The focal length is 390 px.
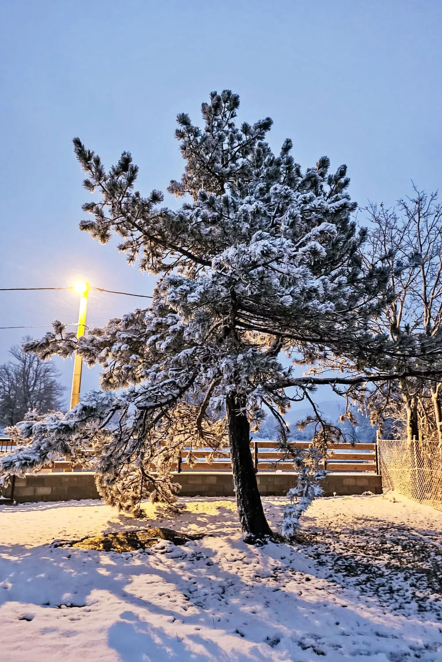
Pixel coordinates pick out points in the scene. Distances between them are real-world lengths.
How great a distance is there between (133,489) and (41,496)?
3.39m

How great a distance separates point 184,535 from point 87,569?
82.8 inches

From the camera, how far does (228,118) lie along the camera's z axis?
7.12 metres

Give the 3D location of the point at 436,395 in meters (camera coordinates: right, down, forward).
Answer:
(5.66, 1.71, 10.17)

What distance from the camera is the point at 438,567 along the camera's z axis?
218 inches

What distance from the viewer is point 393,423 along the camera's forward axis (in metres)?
17.2

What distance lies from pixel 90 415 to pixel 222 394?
62.0 inches

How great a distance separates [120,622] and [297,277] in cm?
386

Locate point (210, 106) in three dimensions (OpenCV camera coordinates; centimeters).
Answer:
(-19, -399, 689)

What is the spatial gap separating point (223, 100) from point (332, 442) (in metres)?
6.57

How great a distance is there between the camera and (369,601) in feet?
14.6

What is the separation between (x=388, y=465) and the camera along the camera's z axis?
37.7 ft

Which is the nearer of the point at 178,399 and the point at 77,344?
the point at 178,399

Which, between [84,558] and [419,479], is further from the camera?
[419,479]

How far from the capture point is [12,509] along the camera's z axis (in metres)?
8.59

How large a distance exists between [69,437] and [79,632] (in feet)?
6.20

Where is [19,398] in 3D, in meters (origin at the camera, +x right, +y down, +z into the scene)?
(-15.32, 5.11, 29.60)

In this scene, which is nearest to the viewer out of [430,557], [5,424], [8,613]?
[8,613]

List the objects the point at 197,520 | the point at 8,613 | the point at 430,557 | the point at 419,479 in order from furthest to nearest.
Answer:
the point at 419,479 → the point at 197,520 → the point at 430,557 → the point at 8,613

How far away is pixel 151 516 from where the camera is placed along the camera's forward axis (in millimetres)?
8092

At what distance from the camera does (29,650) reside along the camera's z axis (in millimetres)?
3075

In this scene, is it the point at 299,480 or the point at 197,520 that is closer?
the point at 299,480

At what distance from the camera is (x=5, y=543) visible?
19.6 ft
